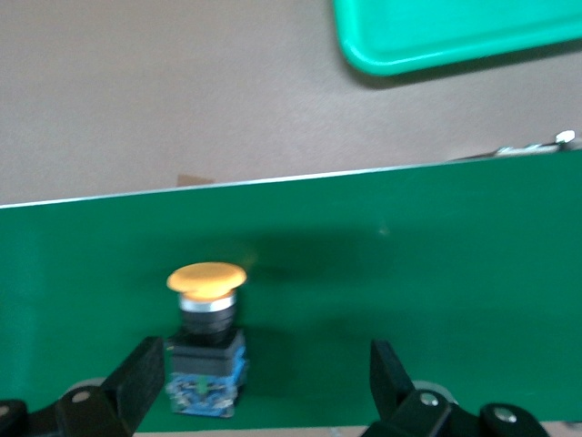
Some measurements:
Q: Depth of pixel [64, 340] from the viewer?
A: I'd estimate 21.6 centimetres.
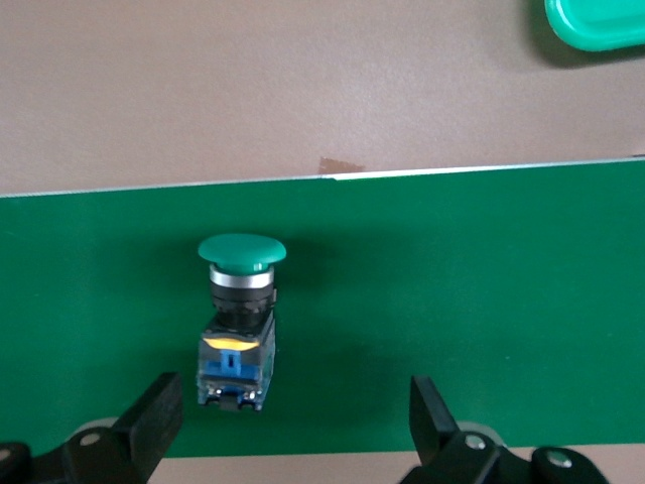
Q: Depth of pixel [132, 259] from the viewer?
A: I'd estimate 19.5 centimetres.
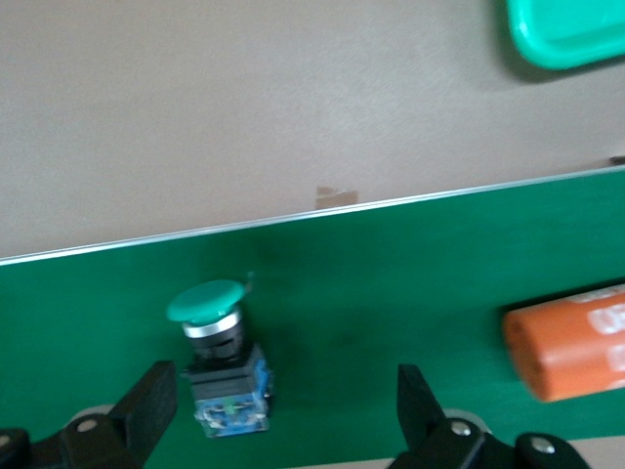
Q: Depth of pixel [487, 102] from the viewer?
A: I'd estimate 25.1 centimetres.
